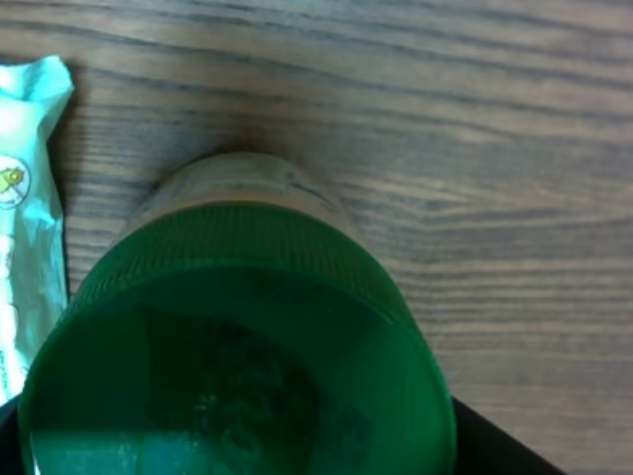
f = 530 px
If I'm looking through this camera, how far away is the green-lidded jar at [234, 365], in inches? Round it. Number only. 3
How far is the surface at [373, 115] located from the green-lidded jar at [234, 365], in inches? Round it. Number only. 4
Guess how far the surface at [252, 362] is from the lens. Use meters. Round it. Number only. 0.07
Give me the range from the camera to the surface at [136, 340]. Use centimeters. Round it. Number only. 6
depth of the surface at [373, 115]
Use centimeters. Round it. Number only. 15
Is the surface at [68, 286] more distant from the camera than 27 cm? no
